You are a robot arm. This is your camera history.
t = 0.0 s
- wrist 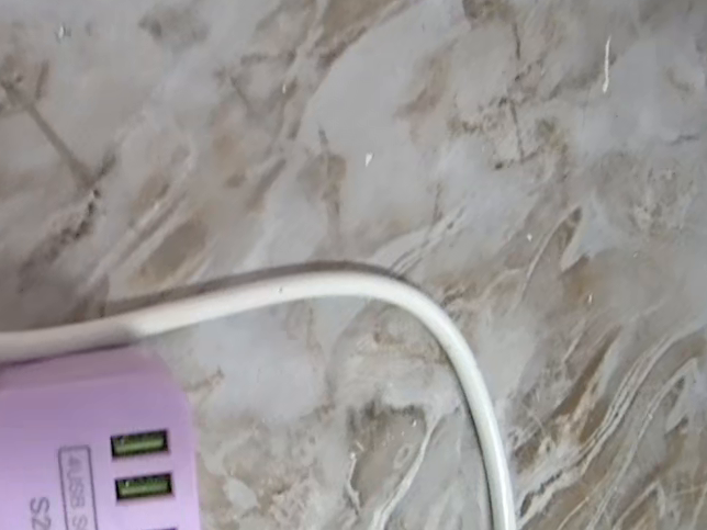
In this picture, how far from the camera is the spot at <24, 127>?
around 17.5 centimetres

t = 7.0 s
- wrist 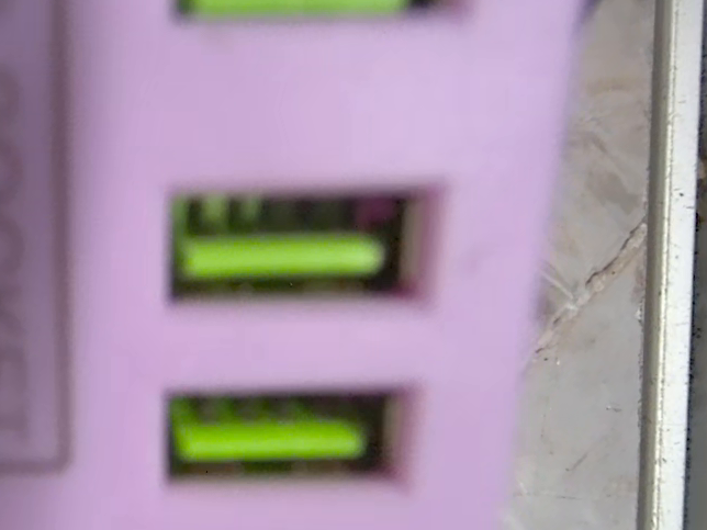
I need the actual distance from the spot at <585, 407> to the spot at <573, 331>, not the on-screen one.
around 2.2 centimetres

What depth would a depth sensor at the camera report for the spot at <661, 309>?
around 27.2 centimetres

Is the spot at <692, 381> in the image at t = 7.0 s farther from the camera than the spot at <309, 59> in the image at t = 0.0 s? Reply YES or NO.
YES

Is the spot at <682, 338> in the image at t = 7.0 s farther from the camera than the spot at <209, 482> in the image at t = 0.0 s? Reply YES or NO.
YES

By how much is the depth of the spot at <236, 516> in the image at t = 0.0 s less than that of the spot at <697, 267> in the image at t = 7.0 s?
5.6 centimetres

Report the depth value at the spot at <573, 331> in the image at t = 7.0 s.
around 26.3 centimetres

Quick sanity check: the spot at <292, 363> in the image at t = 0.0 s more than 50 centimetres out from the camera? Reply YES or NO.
NO

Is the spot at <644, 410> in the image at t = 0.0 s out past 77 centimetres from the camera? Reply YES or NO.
NO

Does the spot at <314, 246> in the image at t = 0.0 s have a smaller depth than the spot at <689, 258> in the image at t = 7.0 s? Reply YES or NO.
YES

